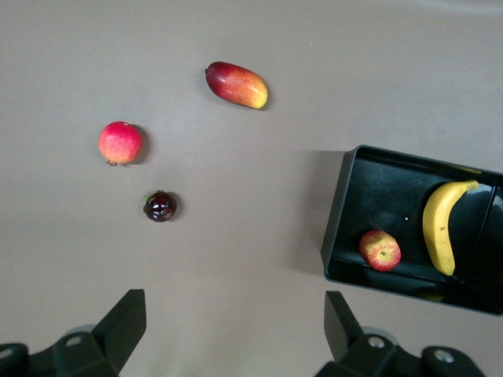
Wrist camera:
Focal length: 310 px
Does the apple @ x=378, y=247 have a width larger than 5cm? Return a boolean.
True

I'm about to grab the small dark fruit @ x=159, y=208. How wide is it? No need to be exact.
My estimate is 6cm.

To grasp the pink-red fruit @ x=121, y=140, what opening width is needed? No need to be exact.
Best guess: 8cm.

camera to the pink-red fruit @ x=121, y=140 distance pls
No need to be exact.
Around 55cm.

